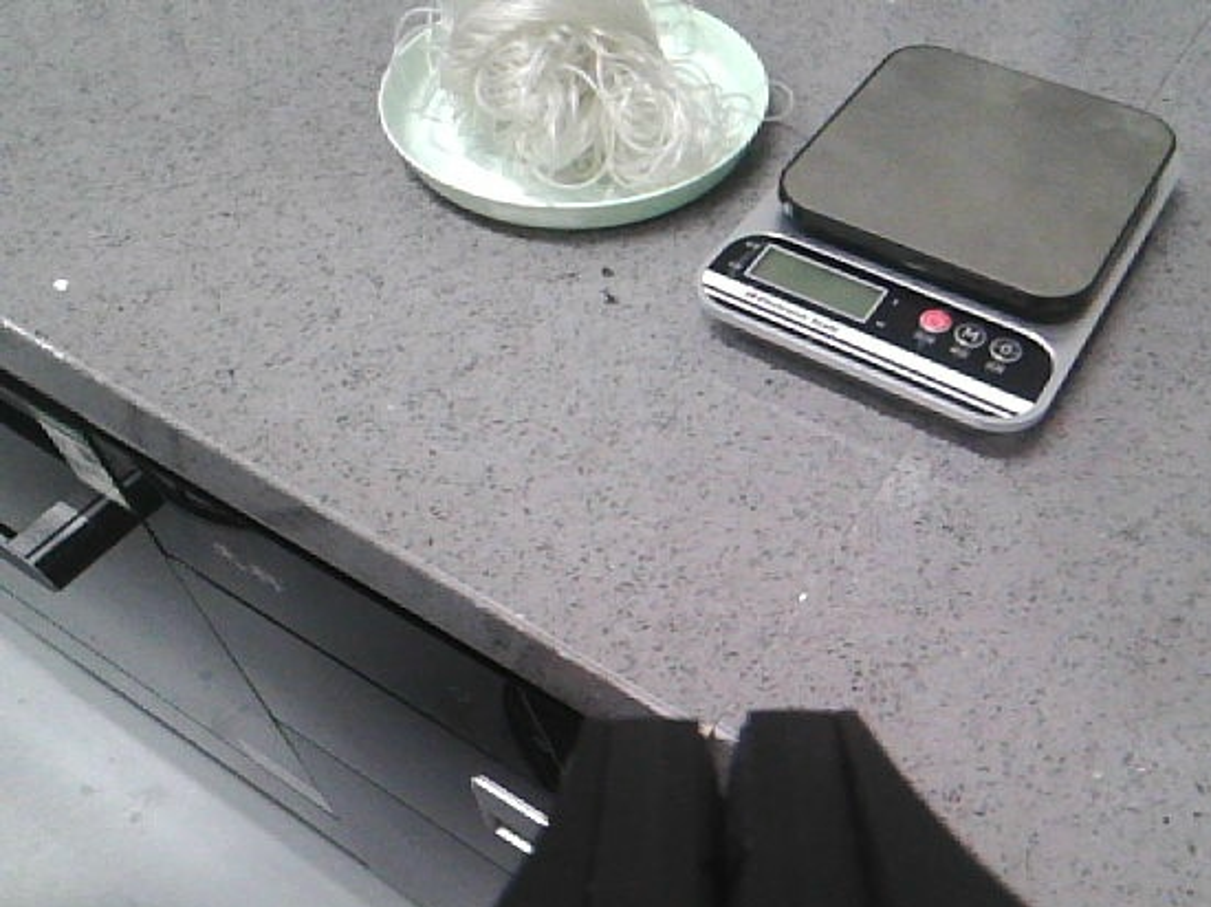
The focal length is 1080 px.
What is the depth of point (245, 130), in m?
0.526
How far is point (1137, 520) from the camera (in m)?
0.390
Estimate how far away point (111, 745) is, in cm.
125.2
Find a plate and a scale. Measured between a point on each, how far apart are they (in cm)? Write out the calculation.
Plate: pixel (443, 155), depth ≈ 49.9 cm
Scale: pixel (941, 252), depth ≈ 42.5 cm
Offset across the image ≈ 22.0 cm
Depth offset = 49.9 - 42.5 = 7.4 cm
Straight-line distance = √(offset across the image² + depth offset²) = √(22.0² + 7.4²) = 23.2 cm
